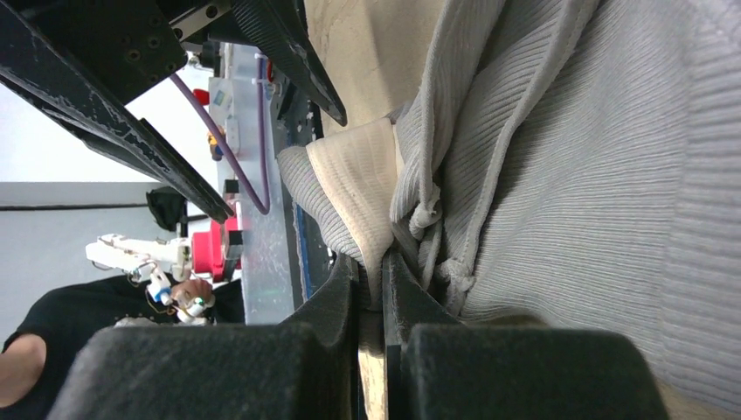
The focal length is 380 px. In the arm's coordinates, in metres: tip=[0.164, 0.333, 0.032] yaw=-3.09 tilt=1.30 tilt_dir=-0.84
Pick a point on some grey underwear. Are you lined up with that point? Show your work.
Grey underwear: at (568, 175)
Going straight down, the gripper lands at: (420, 252)
Offset right in the image ≈ 0.069 m
Offset up in the image ≈ 0.029 m
Image right, in the arm's axes = (cos(yaw), sin(yaw)) = (cos(-3.09), sin(-3.09)) = (-0.999, -0.052)
Image up, in the arm's axes = (-sin(yaw), cos(yaw)) = (0.052, -0.999)
Move = offset right × image right + offset up × image up = 0.069 × (-0.999, -0.052) + 0.029 × (0.052, -0.999) = (-0.067, -0.033) m
Target = tip + move = (0.164, 0.333) + (-0.067, -0.033) = (0.097, 0.300) m
Distance to move = √((-0.067)² + (-0.033)²) = 0.075 m
Lined up (within 0.02 m)? 0.075 ≥ 0.02, so no
